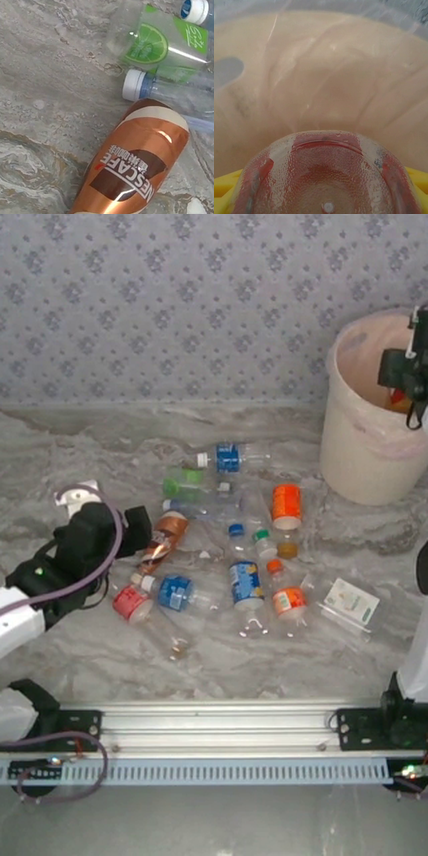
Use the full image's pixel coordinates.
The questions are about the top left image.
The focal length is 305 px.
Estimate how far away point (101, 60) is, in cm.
34.3
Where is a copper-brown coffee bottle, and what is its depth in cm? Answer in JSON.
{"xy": [130, 183], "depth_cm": 22.5}
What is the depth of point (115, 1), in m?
0.394
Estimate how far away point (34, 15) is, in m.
0.353
